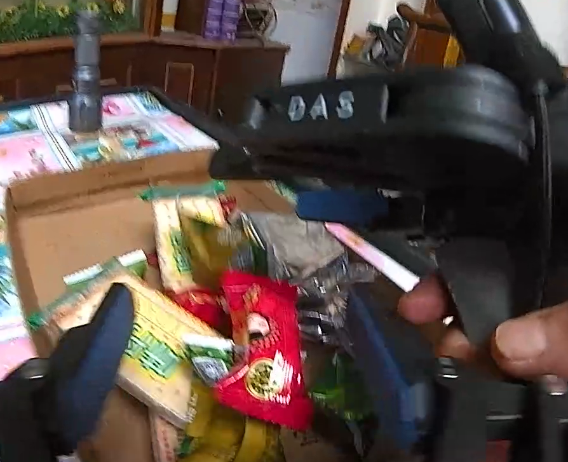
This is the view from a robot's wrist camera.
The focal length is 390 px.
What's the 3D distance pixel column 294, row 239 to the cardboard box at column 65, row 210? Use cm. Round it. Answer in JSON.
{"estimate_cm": 20}
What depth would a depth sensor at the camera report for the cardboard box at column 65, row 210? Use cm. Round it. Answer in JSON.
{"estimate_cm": 30}
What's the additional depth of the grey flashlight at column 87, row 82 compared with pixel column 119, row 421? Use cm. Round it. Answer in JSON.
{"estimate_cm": 24}
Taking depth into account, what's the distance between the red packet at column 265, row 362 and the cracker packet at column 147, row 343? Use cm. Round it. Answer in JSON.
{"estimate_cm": 6}
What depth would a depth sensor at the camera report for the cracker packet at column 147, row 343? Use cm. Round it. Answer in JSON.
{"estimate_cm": 16}
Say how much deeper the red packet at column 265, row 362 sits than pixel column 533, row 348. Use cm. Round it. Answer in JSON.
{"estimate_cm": 5}
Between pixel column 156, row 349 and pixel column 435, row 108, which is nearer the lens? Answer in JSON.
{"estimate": "pixel column 435, row 108"}
